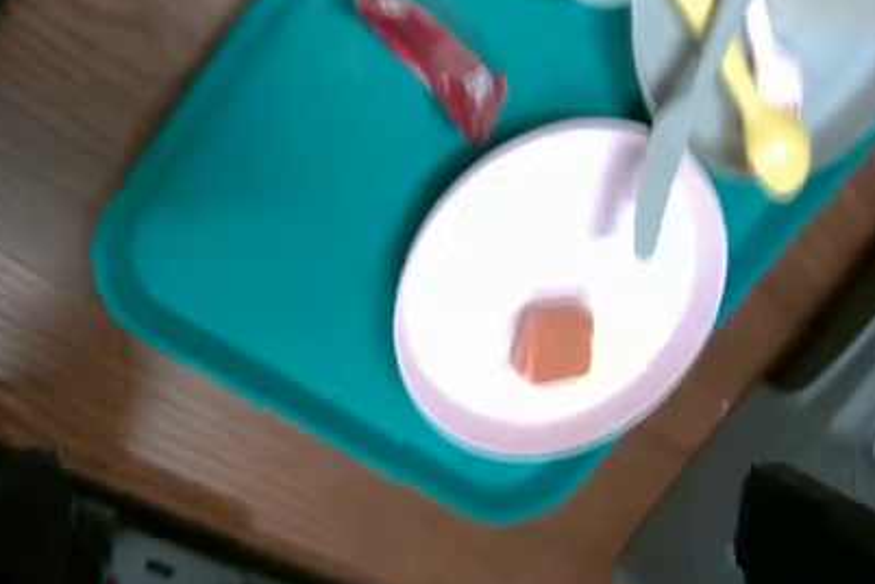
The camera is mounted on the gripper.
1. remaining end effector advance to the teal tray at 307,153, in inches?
9.2 inches
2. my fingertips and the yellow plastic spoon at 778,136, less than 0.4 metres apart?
yep
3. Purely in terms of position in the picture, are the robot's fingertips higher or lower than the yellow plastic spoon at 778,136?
lower
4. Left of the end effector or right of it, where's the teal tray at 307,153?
left
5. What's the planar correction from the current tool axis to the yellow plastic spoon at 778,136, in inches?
7.4 inches to the right, 1.6 inches down
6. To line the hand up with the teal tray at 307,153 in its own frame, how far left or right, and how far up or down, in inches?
1.7 inches to the left, 1.4 inches down
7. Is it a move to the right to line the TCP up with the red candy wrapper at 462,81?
yep
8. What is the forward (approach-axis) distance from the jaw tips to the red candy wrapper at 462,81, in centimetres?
24.0 centimetres
